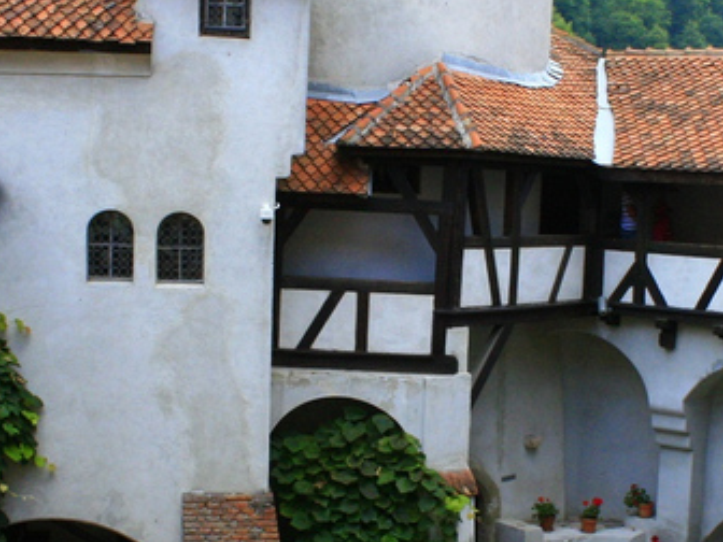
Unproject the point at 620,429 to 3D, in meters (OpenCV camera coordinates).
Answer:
(3.44, 2.10, 18.77)

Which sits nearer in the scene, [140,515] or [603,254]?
[140,515]

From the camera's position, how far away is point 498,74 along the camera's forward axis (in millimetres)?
16844

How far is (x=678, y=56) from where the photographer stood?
18.5 m

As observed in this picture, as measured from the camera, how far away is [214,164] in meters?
14.3

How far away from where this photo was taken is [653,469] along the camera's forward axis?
18.5 meters

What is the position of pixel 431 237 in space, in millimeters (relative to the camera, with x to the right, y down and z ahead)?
(755, -358, 15344)

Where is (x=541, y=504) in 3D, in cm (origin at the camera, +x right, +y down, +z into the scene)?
(230, 299, 1812)

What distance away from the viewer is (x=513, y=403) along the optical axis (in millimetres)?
18397

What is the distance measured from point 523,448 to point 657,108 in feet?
15.5

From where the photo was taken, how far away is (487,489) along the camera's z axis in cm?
1816

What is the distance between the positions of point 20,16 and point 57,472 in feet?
14.8

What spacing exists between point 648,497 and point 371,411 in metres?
4.88

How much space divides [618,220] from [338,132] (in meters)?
3.98

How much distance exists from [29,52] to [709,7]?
22.2m

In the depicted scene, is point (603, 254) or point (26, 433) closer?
point (26, 433)

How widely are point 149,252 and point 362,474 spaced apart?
10.6 ft

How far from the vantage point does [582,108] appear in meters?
17.3

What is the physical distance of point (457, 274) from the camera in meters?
15.3

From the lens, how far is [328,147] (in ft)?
50.7
